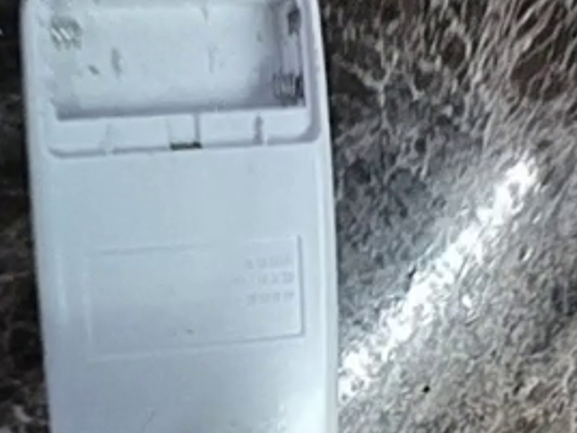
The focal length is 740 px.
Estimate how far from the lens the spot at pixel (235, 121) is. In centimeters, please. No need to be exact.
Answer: 13 centimeters.
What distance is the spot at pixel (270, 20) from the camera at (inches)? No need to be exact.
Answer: 5 inches.
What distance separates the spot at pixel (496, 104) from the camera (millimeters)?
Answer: 164 millimeters.
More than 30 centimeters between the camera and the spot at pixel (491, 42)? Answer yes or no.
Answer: No.
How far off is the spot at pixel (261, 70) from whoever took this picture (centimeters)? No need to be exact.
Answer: 13 centimeters.
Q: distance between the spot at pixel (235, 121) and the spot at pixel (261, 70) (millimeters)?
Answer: 11 millimeters.
